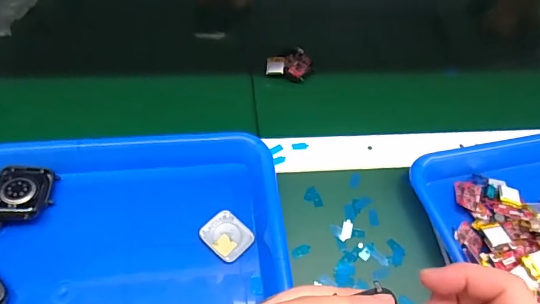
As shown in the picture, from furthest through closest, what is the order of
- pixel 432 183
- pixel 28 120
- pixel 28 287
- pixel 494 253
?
pixel 28 120, pixel 432 183, pixel 494 253, pixel 28 287

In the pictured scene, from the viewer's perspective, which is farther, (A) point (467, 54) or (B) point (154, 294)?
(A) point (467, 54)

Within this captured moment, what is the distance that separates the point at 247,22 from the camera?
1.241m

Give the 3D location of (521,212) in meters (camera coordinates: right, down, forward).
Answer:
(0.215, 0.052, 0.348)

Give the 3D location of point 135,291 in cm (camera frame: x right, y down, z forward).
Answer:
(-10.2, 10.6, 30.8)

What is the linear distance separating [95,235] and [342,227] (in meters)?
0.208

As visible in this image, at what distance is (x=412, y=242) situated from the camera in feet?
1.154

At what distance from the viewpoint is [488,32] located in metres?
1.300

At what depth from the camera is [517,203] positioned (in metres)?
0.359

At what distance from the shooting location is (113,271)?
31.7 cm

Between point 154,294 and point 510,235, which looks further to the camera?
point 510,235

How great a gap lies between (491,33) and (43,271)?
4.610ft

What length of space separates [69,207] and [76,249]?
0.126ft

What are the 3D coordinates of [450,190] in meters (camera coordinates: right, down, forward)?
(0.171, 0.036, 0.384)

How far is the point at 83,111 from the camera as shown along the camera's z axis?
1.679 meters

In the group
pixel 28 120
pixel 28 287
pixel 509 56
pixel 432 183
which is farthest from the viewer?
pixel 28 120

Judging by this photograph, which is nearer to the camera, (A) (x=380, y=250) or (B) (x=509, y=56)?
(A) (x=380, y=250)

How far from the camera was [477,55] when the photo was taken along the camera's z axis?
134.4cm

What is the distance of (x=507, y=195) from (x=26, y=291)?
1.330 ft

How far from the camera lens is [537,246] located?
0.335 metres

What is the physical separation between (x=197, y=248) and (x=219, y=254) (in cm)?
2.4

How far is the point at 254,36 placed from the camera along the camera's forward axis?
1.286m

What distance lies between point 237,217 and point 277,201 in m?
0.040
